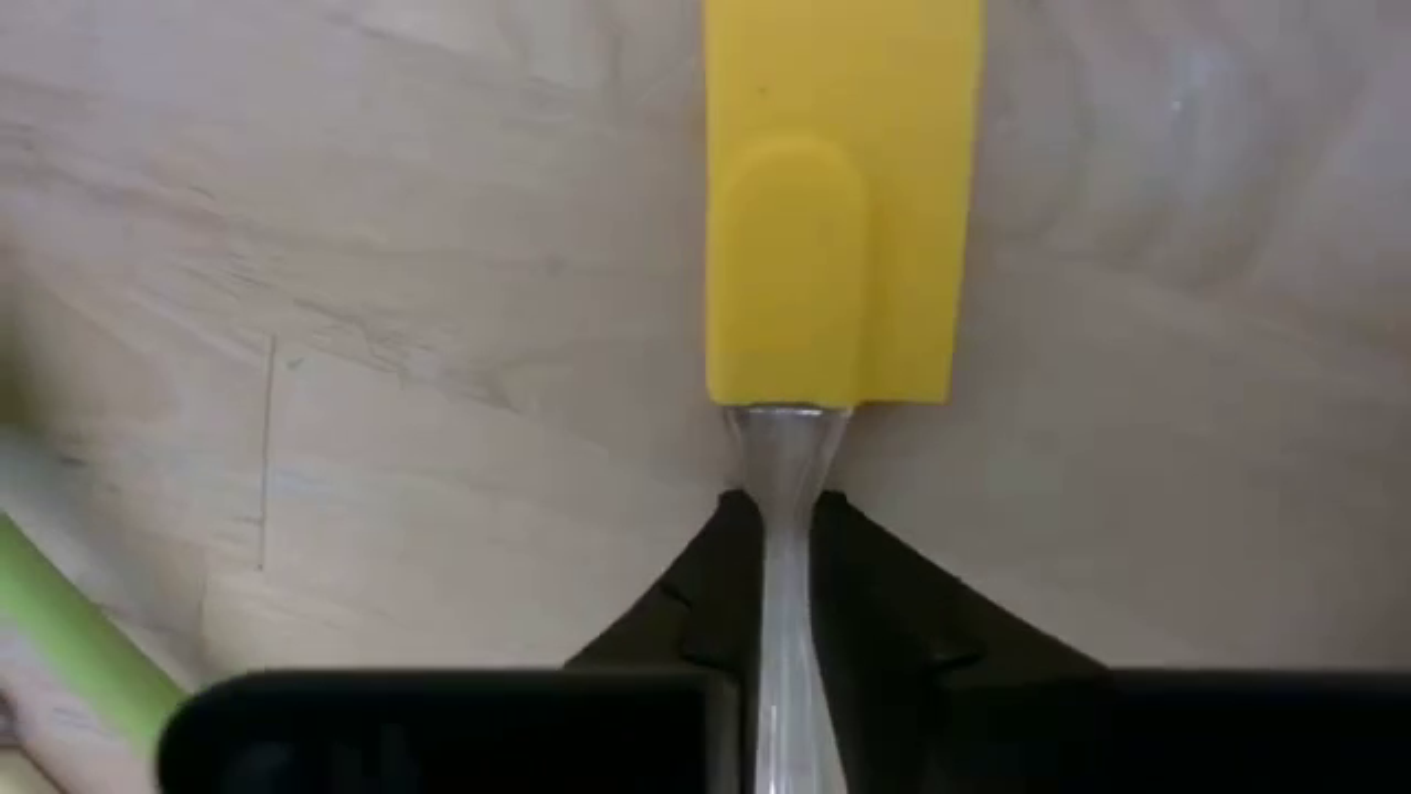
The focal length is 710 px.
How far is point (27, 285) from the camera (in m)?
0.099
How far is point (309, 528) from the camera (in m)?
0.111
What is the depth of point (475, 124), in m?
0.085
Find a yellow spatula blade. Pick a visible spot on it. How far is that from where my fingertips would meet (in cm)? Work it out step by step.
Where the fingertips would meet: at (776, 523), depth ≈ 10.9 cm
Yellow spatula blade: at (841, 76), depth ≈ 7.5 cm
Ahead = object depth - fingertip depth = 7.5 - 10.9 = -3.4 cm
Right of the fingertips ≈ 0.4 cm
Down from the fingertips ≈ -5.3 cm
Distance = sqrt(ahead^2 + right^2 + down^2) = sqrt((-3.4)^2 + 0.4^2 + (-5.3)^2) = 6.3 cm
